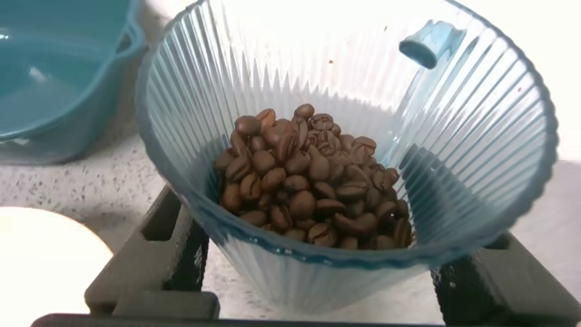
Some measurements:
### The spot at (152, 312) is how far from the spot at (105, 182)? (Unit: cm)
22.7cm

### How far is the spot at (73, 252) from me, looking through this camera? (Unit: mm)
176mm

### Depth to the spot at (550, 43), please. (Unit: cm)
27.1cm

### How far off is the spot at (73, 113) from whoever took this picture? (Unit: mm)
187mm

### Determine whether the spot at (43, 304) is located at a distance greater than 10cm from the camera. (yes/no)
yes

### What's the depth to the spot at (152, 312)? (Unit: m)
0.061m

